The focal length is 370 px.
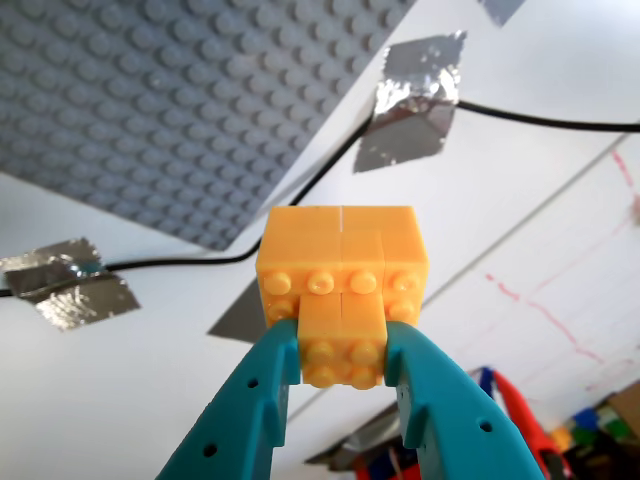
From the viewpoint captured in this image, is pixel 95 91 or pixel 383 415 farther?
pixel 383 415

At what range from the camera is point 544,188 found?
0.650 feet

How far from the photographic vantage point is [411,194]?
173 mm

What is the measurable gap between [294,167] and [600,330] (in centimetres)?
33.4

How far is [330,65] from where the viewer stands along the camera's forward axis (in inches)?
4.86

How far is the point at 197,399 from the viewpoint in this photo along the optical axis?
0.233m

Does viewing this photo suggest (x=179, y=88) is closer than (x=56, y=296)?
Yes

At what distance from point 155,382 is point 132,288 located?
74 millimetres

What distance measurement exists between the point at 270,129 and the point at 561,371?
1.223 feet

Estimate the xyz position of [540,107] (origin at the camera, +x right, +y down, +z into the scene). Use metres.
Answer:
(0.098, -0.066, 0.161)

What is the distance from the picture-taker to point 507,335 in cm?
28.4

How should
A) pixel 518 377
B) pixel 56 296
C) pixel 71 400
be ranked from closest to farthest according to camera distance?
pixel 56 296, pixel 71 400, pixel 518 377

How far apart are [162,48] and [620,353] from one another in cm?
47.5

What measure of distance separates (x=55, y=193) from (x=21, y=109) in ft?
0.093

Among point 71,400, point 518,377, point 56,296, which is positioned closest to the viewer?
point 56,296

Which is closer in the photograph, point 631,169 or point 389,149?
point 389,149

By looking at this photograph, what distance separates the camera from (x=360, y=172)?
0.515 ft

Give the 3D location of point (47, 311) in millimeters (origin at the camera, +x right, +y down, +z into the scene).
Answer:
(-108, 20, 157)

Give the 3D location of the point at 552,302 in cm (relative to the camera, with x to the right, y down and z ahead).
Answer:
(17.7, 2.8, 27.6)

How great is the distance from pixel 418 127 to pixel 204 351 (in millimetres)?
151

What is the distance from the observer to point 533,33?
13.7cm

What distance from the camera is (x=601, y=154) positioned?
0.196 metres

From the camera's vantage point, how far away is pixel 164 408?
23.0 cm
